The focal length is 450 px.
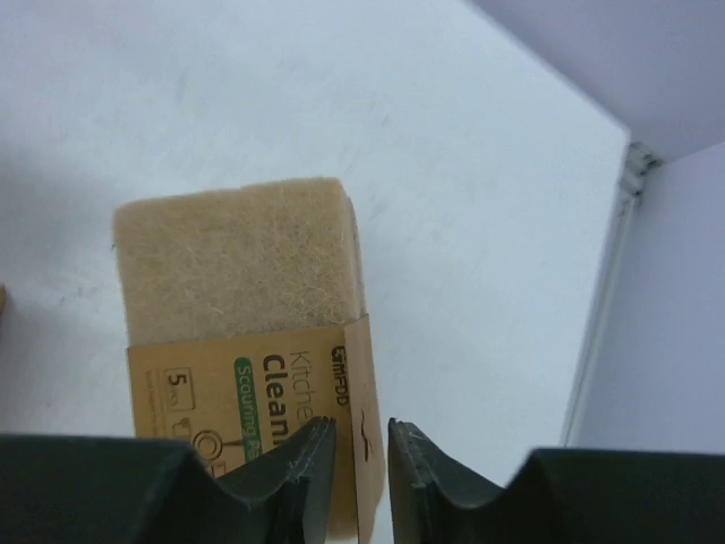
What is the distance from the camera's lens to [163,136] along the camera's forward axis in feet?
0.920

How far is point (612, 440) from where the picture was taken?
0.390m

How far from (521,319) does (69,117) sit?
35.4 cm

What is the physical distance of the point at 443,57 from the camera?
14.68 inches

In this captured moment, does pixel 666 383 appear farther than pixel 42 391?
Yes

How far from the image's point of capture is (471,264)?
362 mm

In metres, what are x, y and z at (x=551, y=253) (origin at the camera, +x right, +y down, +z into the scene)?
(0.170, -0.015, 0.397)

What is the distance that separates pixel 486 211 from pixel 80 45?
30.7 cm

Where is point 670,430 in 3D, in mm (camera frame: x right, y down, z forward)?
(249, 128, 354)

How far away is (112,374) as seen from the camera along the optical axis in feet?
0.839

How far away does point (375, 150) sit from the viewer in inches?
13.33

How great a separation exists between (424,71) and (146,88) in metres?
0.211

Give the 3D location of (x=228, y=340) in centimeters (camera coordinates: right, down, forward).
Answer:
(-4.0, 2.1, 13.5)

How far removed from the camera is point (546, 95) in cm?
41.5

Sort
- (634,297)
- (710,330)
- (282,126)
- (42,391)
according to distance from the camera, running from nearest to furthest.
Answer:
(42,391) < (282,126) < (710,330) < (634,297)

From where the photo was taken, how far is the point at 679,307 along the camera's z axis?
1.285ft

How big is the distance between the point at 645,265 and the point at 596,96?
0.185 metres

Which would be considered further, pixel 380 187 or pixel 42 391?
pixel 380 187

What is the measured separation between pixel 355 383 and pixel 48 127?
0.801 feet

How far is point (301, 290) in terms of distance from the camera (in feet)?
0.459

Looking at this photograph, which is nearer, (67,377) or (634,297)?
(67,377)

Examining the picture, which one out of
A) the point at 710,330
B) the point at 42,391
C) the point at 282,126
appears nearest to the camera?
the point at 42,391

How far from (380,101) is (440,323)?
17.8 centimetres
